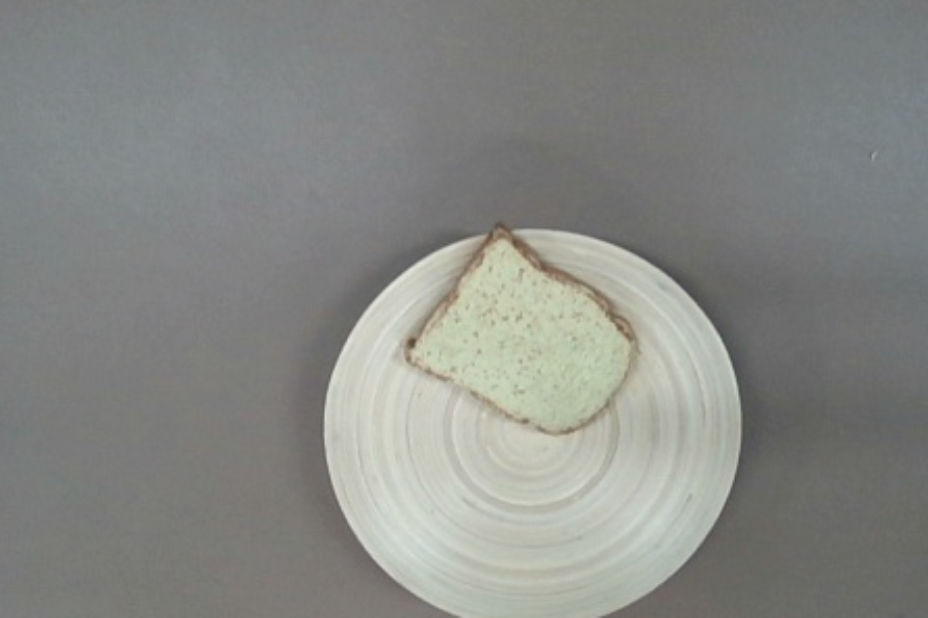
- Give a pixel on the plate, and its distance along the optical axis in m.
- column 517, row 533, 0.629 m
- Find the toast and give the pixel.
- column 525, row 333
